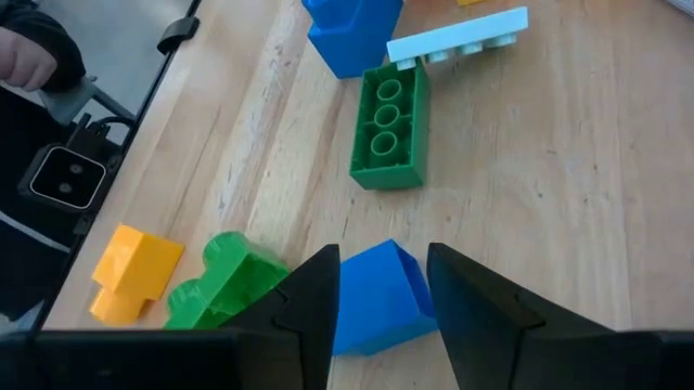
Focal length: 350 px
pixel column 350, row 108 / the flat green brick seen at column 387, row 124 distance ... 4.5 centimeters
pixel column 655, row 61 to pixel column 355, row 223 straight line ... 14.8 centimeters
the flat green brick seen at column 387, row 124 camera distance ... 18.1 centimeters
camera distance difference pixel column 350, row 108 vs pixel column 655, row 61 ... 7.1 centimeters
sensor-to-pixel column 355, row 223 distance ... 18.2 centimeters
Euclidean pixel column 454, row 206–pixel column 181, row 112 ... 26.3 centimeters
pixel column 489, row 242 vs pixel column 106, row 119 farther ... Pixel column 106, row 119
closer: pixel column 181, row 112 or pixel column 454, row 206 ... Pixel column 454, row 206
